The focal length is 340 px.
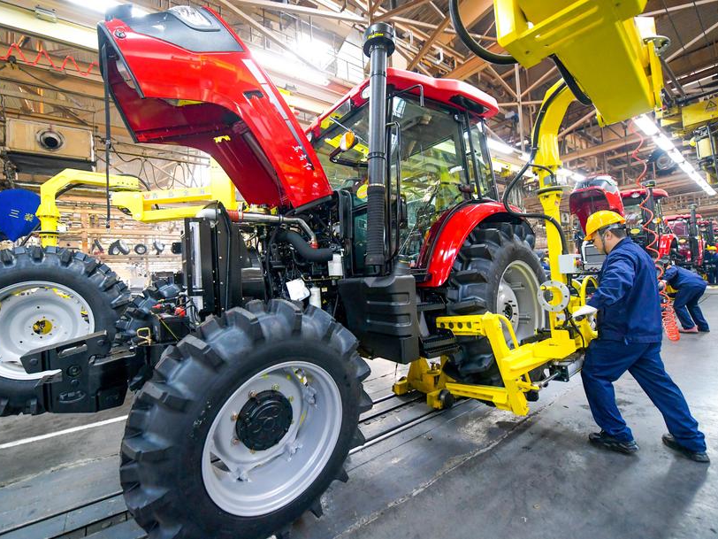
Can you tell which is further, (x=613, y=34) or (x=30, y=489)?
(x=30, y=489)

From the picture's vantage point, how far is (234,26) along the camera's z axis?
635cm

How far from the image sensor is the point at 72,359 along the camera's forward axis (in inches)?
66.2

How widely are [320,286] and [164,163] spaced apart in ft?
36.1

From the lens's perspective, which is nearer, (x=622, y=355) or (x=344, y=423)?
(x=344, y=423)

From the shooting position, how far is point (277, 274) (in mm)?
2410

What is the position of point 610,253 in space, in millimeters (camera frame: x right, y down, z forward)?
(1888, -119, 2647)

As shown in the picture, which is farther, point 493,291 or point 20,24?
point 20,24

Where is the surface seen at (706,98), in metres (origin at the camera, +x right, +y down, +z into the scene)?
(6.40, -3.15, 6.57)

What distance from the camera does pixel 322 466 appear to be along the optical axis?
165 cm

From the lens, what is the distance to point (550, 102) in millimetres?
2658

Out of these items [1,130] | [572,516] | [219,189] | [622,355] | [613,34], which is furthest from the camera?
[1,130]

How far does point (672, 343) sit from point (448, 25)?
6.30 metres

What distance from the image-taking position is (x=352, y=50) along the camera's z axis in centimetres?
608

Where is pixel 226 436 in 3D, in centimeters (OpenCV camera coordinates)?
(-63, 79, 156)

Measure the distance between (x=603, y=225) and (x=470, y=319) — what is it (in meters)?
1.40

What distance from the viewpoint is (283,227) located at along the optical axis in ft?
7.65

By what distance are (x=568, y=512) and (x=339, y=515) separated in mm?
1211

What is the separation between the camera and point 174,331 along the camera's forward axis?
197 cm

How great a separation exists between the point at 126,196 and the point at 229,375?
4882mm

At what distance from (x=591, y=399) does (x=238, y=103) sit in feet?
10.6

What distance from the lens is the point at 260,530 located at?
1429 millimetres

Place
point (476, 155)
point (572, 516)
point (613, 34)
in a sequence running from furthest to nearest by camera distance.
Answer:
point (476, 155), point (572, 516), point (613, 34)
